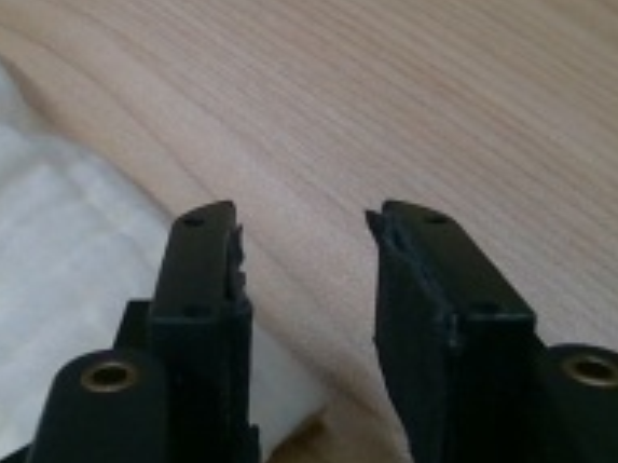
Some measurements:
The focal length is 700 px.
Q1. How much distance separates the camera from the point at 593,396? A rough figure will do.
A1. 7 cm, roughly.

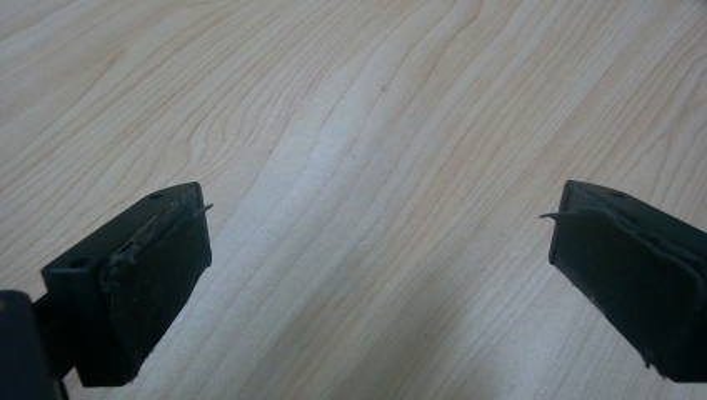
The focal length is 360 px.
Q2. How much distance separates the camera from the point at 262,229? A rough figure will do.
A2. 14 cm, roughly.

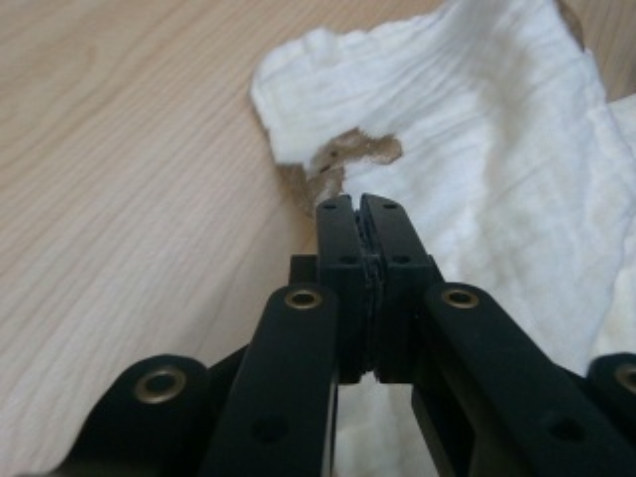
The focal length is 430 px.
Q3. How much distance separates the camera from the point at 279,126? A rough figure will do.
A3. 16 cm, roughly.

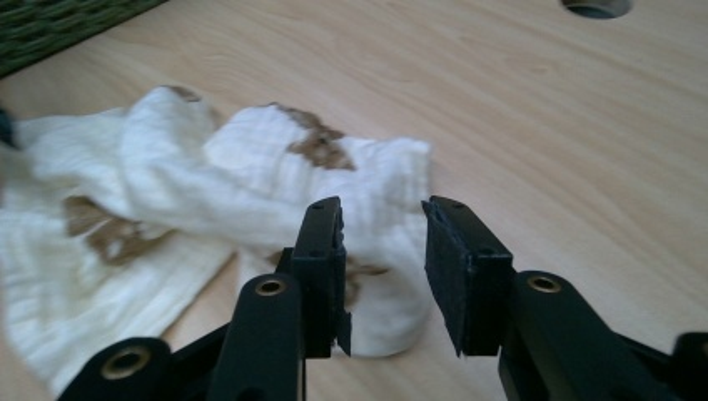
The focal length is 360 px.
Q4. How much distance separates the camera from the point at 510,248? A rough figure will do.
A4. 17 cm, roughly.

